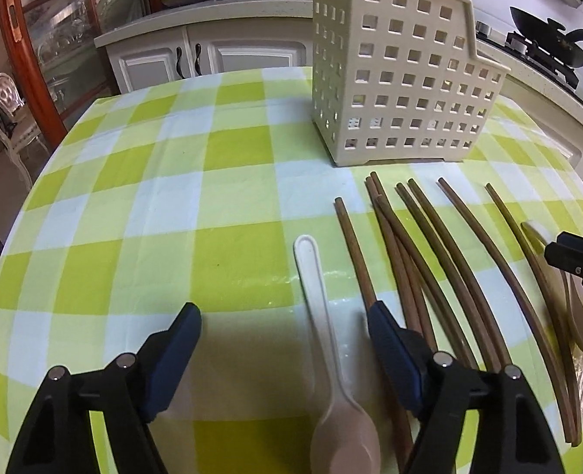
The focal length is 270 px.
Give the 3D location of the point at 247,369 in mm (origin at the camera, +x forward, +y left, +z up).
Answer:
(118, 21, -64)

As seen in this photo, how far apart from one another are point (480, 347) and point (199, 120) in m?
0.303

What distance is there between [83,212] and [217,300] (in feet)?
0.497

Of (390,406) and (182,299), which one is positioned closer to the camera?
(390,406)

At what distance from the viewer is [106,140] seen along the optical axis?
0.238m

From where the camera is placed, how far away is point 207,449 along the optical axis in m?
0.093

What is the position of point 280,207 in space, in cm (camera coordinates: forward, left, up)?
(17.7, 0.7, 2.0)

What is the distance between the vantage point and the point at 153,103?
0.283 metres

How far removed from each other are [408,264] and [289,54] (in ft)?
1.825

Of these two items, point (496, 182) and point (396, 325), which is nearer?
point (396, 325)

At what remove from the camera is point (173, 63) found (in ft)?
1.920

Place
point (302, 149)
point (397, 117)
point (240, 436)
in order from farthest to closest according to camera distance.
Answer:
point (302, 149)
point (397, 117)
point (240, 436)

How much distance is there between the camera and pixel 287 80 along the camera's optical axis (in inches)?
11.81

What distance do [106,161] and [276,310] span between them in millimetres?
225

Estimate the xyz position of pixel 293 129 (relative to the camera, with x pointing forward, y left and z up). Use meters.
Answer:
(0.232, -0.002, 0.099)

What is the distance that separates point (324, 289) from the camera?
142 mm

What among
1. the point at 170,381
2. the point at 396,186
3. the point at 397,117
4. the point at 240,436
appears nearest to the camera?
the point at 170,381

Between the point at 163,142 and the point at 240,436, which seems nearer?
the point at 240,436

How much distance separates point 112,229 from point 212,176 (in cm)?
8.8

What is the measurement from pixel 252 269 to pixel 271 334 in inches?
1.54

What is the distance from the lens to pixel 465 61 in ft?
0.408

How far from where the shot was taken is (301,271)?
148mm

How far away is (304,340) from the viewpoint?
127 millimetres
